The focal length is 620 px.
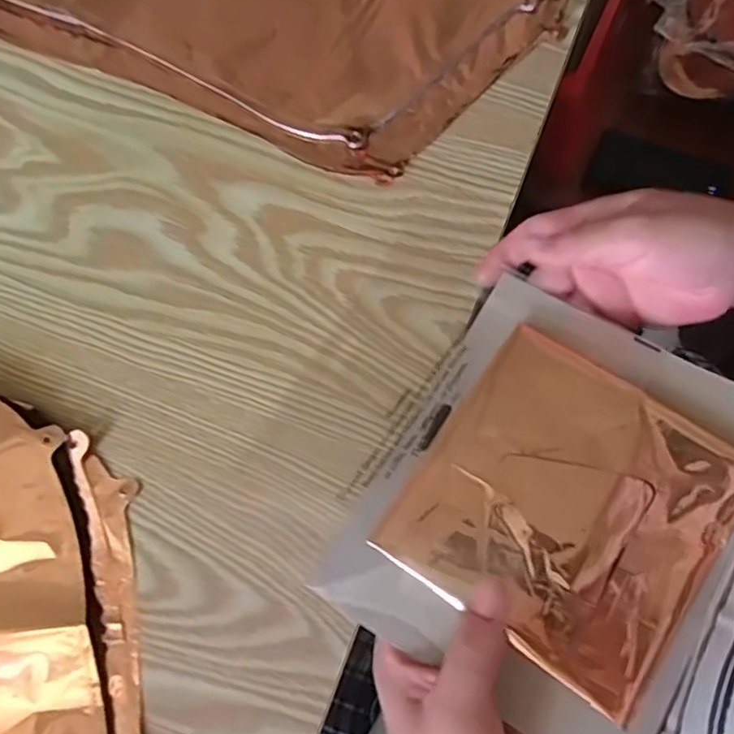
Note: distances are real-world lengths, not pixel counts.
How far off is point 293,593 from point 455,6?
1.246 ft

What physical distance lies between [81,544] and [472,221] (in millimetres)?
280

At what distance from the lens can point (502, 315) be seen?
333mm

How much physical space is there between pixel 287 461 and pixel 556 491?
143 millimetres

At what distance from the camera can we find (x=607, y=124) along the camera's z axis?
0.69 metres

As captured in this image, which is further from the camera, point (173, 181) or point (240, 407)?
point (173, 181)

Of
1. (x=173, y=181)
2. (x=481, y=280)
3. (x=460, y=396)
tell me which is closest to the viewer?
(x=460, y=396)

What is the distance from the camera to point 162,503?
347 mm

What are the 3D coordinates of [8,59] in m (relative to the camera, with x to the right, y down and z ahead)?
(-0.239, -0.207, 0.435)

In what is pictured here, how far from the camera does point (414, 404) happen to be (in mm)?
320

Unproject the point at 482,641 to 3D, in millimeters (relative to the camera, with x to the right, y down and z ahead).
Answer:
(48, 111, 252)

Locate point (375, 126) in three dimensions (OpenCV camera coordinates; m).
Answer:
(0.007, -0.152, 0.390)

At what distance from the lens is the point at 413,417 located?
0.32 metres

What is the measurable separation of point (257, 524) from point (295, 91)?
265 mm

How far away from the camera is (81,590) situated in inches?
13.16

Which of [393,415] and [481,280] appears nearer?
[393,415]

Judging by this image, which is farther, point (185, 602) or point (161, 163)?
point (161, 163)

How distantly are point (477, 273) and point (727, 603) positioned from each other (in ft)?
0.67

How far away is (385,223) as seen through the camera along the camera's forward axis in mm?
375

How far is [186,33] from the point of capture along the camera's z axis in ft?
1.39

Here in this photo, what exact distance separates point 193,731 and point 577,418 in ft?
0.80

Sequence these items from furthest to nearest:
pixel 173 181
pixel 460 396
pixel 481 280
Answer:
pixel 173 181 > pixel 481 280 > pixel 460 396

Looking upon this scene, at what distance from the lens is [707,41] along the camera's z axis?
66.6 centimetres
